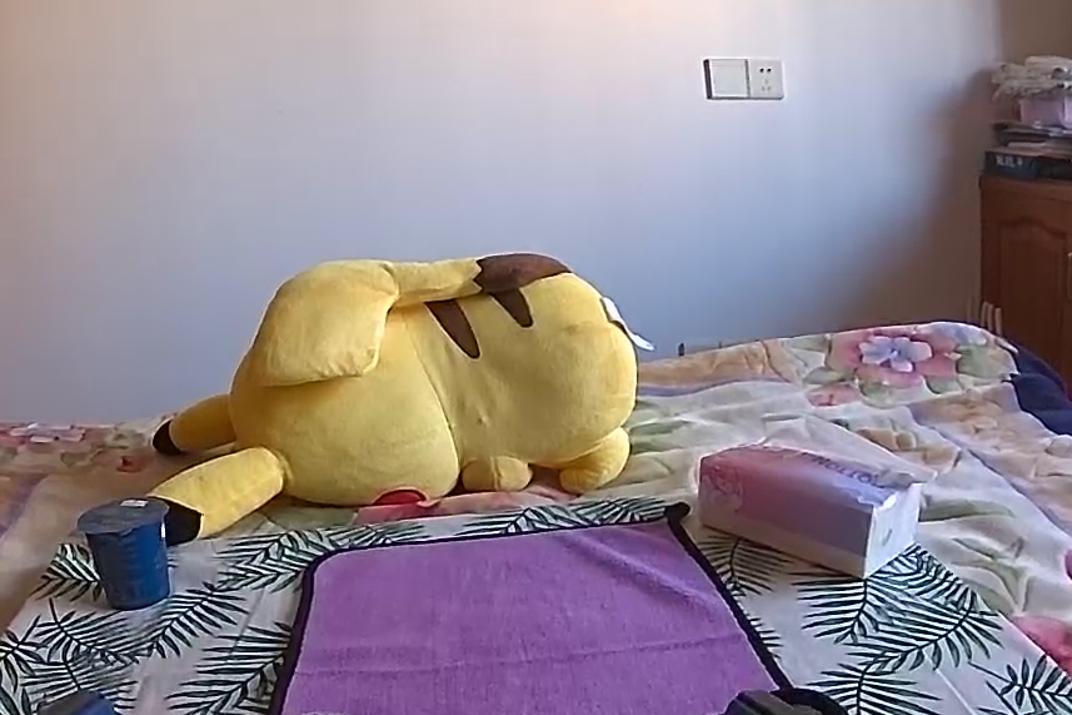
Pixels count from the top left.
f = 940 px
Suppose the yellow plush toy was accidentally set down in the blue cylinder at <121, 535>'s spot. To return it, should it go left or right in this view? Right
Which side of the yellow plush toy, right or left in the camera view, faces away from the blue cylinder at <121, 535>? Right
